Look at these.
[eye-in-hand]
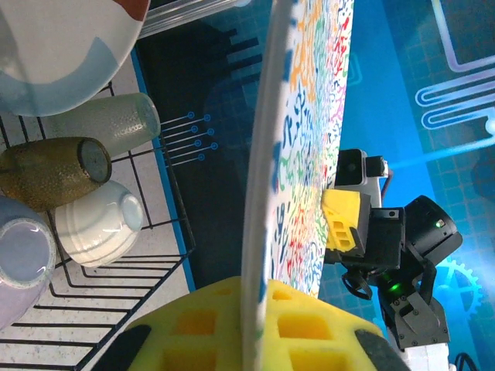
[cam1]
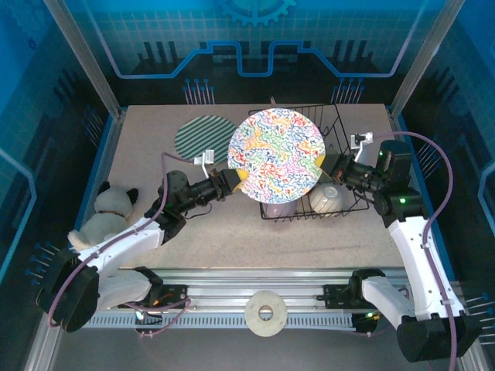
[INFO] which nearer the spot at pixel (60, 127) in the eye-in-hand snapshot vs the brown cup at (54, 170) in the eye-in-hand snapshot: The brown cup at (54, 170) in the eye-in-hand snapshot
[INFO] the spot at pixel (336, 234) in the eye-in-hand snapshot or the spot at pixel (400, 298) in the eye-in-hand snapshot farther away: The spot at pixel (400, 298) in the eye-in-hand snapshot
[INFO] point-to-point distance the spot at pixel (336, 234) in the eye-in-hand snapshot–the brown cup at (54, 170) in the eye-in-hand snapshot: 26.8 centimeters
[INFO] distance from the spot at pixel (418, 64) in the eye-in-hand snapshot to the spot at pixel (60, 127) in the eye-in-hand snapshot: 72.0 centimeters
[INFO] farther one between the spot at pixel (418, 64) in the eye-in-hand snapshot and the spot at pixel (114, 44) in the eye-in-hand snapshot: The spot at pixel (418, 64) in the eye-in-hand snapshot
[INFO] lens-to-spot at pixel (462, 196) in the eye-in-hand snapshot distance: 66.8 centimeters
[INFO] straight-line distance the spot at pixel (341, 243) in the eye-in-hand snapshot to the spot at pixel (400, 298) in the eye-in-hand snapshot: 13.4 centimeters
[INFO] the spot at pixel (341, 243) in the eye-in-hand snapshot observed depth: 27.9 centimeters
